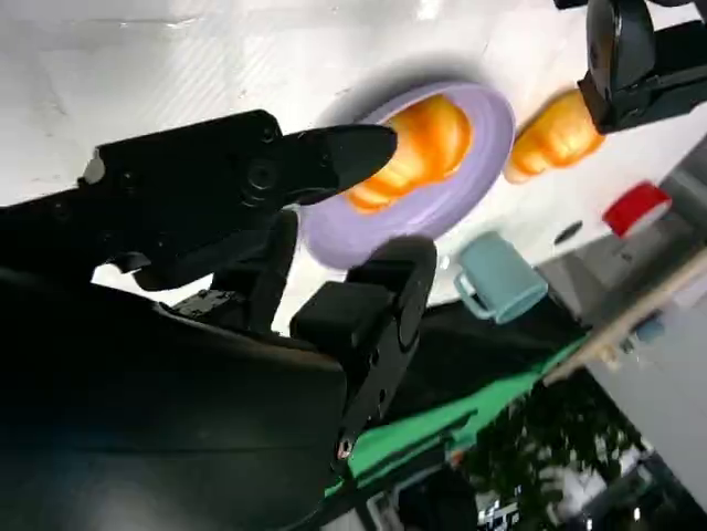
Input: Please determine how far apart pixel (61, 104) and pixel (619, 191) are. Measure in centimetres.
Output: 72.4 cm
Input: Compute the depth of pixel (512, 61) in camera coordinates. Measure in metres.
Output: 0.328 m
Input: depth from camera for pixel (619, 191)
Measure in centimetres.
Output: 66.9 cm
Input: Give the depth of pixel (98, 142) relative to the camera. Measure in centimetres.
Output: 22.6 cm
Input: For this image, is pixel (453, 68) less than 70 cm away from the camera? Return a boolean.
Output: True
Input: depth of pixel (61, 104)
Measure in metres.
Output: 0.203 m
